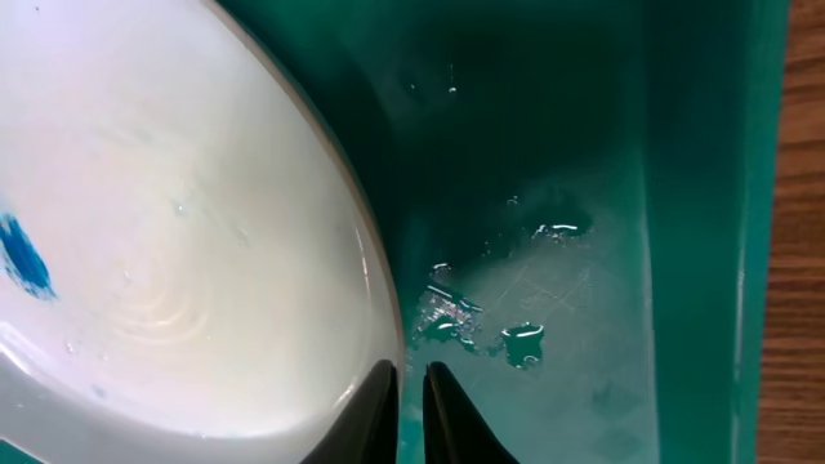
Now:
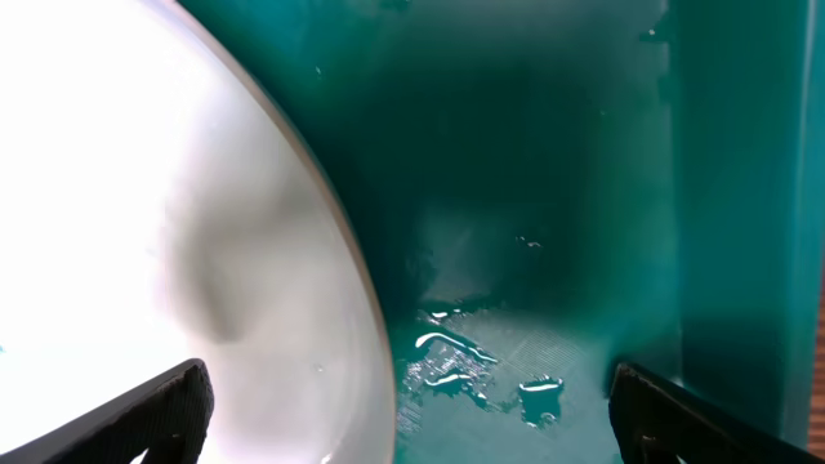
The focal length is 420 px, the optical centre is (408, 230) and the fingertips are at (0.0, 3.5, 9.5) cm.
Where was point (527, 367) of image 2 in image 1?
[510, 315]
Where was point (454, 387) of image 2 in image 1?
[444, 333]
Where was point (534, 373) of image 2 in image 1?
[516, 320]
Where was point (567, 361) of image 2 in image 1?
[546, 309]
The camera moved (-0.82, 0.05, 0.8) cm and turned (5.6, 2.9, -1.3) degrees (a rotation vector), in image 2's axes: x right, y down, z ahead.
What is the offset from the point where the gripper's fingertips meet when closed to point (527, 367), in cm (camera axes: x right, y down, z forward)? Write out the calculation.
Match in image 1: (510, 315)
Lens distortion: small
With the camera's turn undone = (510, 315) rotated by (-5.6, -2.9, 1.3) degrees = (488, 360)
Parallax in x = 488 - 527 = -39 px
Pixels from centre = 488 - 408 = 80 px
Depth = (focal length * move right - pixels from centre * move ahead) / parallax = (420 * (-0.82) - 80 * 0.8) / (-39) = (-344.4 - 64) / (-39) = -408.4 / (-39) = 10.5 cm
Right of the camera = (x - centre x) * depth / focal length = (527 - 408) * 10.5 / 420 = 3.0 cm
Down from the camera = (y - centre y) * depth / focal length = (367 - 230) * 10.5 / 420 = 3.4 cm
Offset = (right, down, depth) - fingertips = (3.0, 3.4, 10.5) - (0.0, 3.5, 9.5) = (3.0, -0.1, 1.0) cm
Is that point where the fingertips would close? maybe
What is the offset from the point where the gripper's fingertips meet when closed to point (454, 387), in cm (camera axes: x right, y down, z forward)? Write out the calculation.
Match in image 1: (444, 333)
Lens distortion: small
With the camera's turn undone = (444, 333) rotated by (-5.6, -2.9, 1.3) degrees = (421, 378)
Parallax in x = 421 - 454 = -33 px
Pixels from centre = 421 - 408 = 13 px
Depth = (focal length * move right - pixels from centre * move ahead) / parallax = (420 * (-0.82) - 13 * 0.8) / (-33) = (-344.4 - 10.4) / (-33) = -354.8 / (-33) = 10.8 cm
Right of the camera = (x - centre x) * depth / focal length = (454 - 408) * 10.8 / 420 = 1.2 cm
Down from the camera = (y - centre y) * depth / focal length = (387 - 230) * 10.8 / 420 = 4.0 cm
Offset = (right, down, depth) - fingertips = (1.2, 4.0, 10.8) - (0.0, 3.5, 9.5) = (1.2, 0.5, 1.3) cm
Is that point where the fingertips would close? maybe
